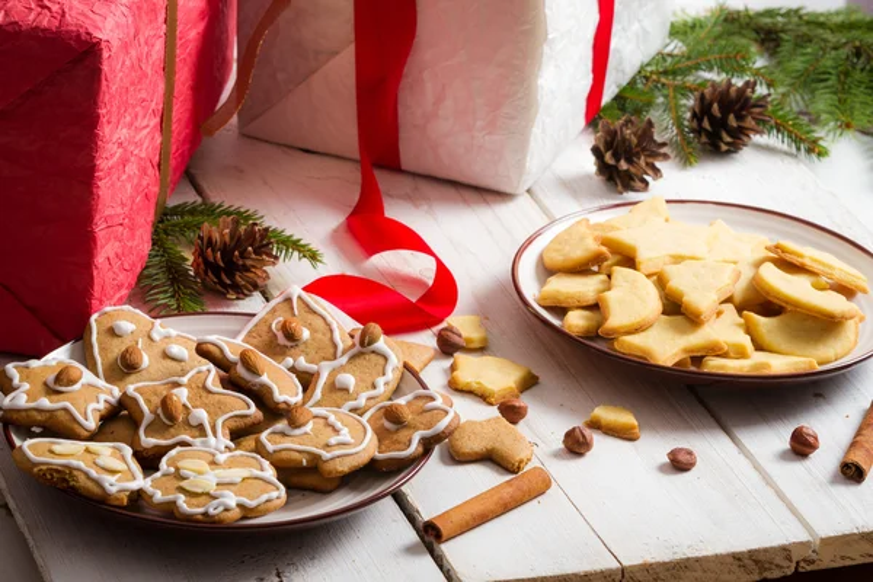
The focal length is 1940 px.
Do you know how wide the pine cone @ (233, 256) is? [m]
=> 0.055 metres.
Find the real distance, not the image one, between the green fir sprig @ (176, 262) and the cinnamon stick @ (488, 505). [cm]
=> 32.2 centimetres.
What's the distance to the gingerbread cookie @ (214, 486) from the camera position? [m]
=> 1.045 metres.
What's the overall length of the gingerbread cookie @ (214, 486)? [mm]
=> 76 millimetres.
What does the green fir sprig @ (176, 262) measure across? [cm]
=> 7.3 centimetres.
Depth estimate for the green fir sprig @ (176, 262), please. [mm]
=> 1316 millimetres.
